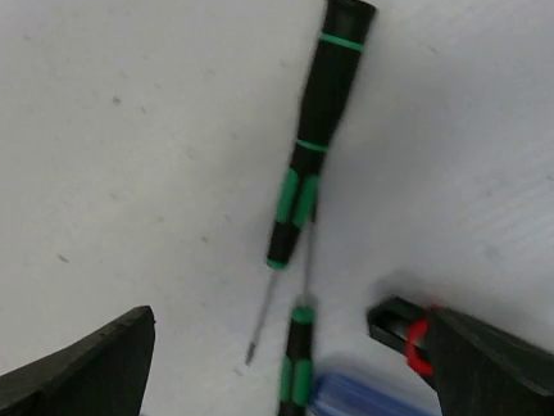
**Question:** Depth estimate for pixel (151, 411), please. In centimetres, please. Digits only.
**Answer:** 23.1

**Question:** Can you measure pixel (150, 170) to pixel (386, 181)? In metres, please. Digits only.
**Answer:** 0.093

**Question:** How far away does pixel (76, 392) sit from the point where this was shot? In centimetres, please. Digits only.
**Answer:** 9.7

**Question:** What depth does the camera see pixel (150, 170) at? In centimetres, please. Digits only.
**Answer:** 20.6

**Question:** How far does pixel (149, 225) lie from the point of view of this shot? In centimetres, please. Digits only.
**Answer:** 21.1

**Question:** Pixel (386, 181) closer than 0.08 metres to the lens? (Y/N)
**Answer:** N.

